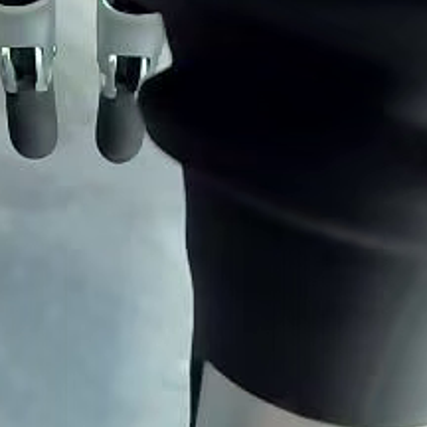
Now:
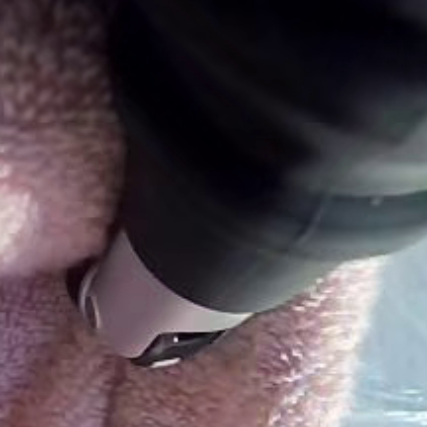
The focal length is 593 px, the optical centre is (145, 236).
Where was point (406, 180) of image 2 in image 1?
moved
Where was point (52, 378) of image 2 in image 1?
out of view
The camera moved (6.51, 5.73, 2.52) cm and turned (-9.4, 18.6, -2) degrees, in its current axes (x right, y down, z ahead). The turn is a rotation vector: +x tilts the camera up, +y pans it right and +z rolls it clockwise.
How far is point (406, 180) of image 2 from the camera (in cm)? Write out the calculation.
Same point in image 1: it moved, so can't triangulate
Depth: about 7.5 cm
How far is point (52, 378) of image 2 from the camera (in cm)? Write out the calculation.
Same point in image 1: out of view, so can't triangulate
Depth: about 10.4 cm
